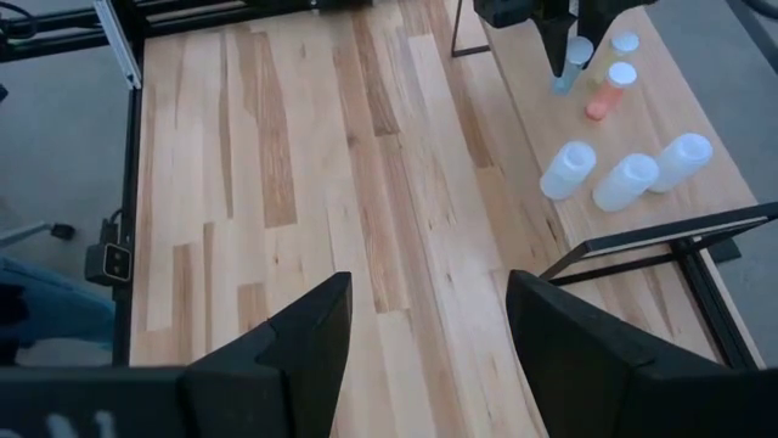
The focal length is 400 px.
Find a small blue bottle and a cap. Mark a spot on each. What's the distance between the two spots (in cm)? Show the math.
Small blue bottle: at (579, 44), depth ≈ 38.6 cm
Cap: at (625, 43), depth ≈ 39.3 cm
Offset across the image ≈ 5.0 cm
Depth offset = 39.3 − 38.6 = 0.7 cm
Distance = √(offset across the image² + depth offset²) = √(5.0² + 0.7²) = 5.0 cm
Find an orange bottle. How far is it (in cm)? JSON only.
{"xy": [623, 74], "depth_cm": 37.9}
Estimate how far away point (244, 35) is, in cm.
69.9
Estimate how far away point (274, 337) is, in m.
0.068
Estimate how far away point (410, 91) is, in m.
0.639
